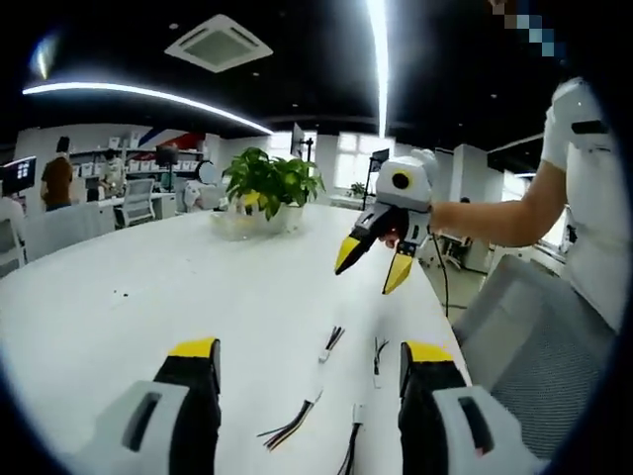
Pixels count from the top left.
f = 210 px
- depth order the spot at pixel [277, 203] vs the spot at pixel [164, 105] - farther: The spot at pixel [164, 105].
- the spot at pixel [268, 224] vs the spot at pixel [215, 329] closest: The spot at pixel [215, 329].
- the spot at pixel [255, 124] depth value: 194.4 inches.
- closest to lens, the spot at pixel [329, 116] or the spot at pixel [471, 366]: The spot at pixel [471, 366].
- straight-line distance the spot at pixel [329, 116] to the spot at pixel [471, 366]: 211.8 inches.
- Distance (the spot at pixel [215, 329], the spot at pixel [164, 105]): 214.0 inches.
- real distance the spot at pixel [268, 224] to the spot at pixel [277, 203]: 3.3 inches.
